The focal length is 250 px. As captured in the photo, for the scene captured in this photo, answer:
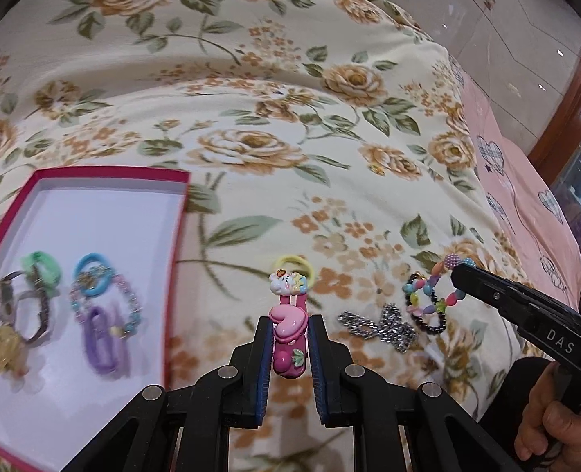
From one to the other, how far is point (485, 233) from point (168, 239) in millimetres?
627

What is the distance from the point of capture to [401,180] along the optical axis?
0.411 metres

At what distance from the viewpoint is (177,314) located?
0.562ft

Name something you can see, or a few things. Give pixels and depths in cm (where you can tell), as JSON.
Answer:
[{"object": "red-rimmed box", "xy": [178, 241]}, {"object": "silver chain", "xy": [381, 331]}, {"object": "blue hair tie", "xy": [94, 278]}, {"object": "green hair tie", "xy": [41, 268]}, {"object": "pink hair clip", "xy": [289, 339], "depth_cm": 11.3}, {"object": "floral bedspread", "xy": [270, 114], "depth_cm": 42.8}]

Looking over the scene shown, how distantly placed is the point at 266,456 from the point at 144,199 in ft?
0.841

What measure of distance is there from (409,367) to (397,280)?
99 millimetres

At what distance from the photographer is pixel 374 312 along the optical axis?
0.714 ft

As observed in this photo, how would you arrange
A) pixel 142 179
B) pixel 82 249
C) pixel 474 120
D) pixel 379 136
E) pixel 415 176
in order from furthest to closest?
pixel 474 120 > pixel 379 136 > pixel 415 176 > pixel 142 179 > pixel 82 249

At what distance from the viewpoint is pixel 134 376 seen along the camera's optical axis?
130 millimetres

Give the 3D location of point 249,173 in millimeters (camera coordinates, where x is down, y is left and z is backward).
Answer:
(-77, 50, -301)

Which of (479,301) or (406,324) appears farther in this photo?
(479,301)

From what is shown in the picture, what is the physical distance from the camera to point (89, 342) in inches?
4.85

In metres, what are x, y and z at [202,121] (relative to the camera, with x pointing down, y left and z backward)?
(-0.185, 0.138, -0.357)

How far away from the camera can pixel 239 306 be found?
0.189 meters

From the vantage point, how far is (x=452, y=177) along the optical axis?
551 mm

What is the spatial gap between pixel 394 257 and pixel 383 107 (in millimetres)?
503

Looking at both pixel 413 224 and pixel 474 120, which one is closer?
pixel 413 224

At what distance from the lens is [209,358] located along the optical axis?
155mm
